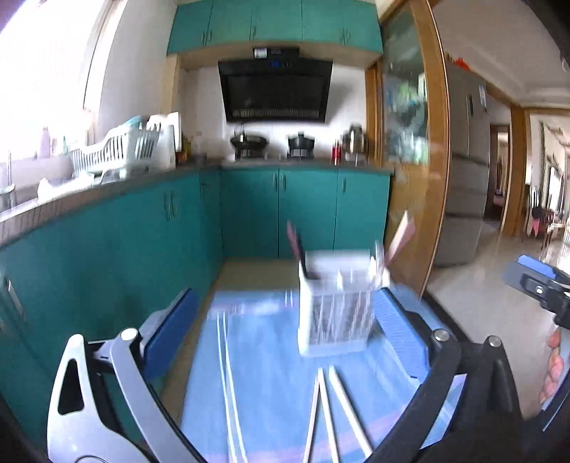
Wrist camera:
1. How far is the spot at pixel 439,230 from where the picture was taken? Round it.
~0.96 metres
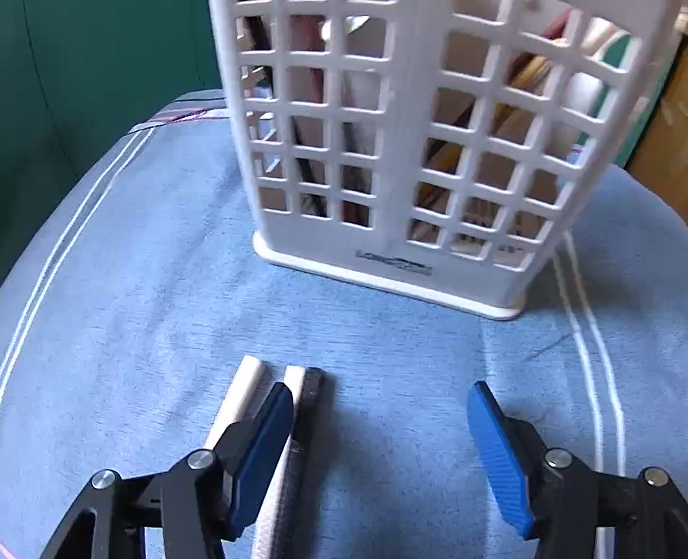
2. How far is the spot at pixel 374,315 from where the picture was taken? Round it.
~0.15 metres
